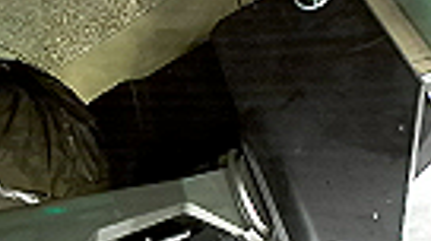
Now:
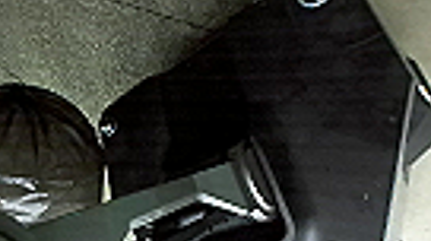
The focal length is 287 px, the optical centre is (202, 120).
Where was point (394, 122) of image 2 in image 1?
[404, 129]
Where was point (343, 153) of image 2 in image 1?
[347, 166]
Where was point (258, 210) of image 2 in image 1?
[254, 231]
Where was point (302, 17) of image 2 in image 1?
[299, 20]
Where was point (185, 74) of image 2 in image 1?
[166, 80]
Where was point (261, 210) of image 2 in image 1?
[257, 232]
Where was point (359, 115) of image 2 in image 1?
[364, 123]
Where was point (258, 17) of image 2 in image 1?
[250, 20]
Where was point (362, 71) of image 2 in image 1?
[366, 76]
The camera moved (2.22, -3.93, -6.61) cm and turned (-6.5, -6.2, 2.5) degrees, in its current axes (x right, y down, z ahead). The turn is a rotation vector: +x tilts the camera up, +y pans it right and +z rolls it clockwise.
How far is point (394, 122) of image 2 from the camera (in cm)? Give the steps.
Same point in image 1: (404, 129)
Lens distortion: small
Corrected for the turn = (404, 129) rotated by (6.5, 6.2, -2.5) degrees = (455, 85)
Disparity in x = 455 - 394 = 61 px
Pixels from centre = 455 - 202 = 253 px
Depth = (focal length * move right - pixels from centre * move ahead) / disparity = (287 * 2.22 - 253 * (-6.61)) / 61 = (637.14 - (-1672.33)) / 61 = 2309.47 / 61 = 37.9 cm
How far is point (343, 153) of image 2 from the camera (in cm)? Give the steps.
Same point in image 1: (347, 166)
Lens distortion: small
Corrected for the turn = (347, 166) rotated by (6.5, 6.2, -2.5) degrees = (388, 128)
Disparity in x = 388 - 343 = 45 px
Pixels from centre = 388 - 202 = 186 px
Depth = (focal length * move right - pixels from centre * move ahead) / disparity = (287 * 2.22 - 186 * (-6.61)) / 45 = (637.14 - (-1229.46)) / 45 = 1866.6 / 45 = 41.5 cm
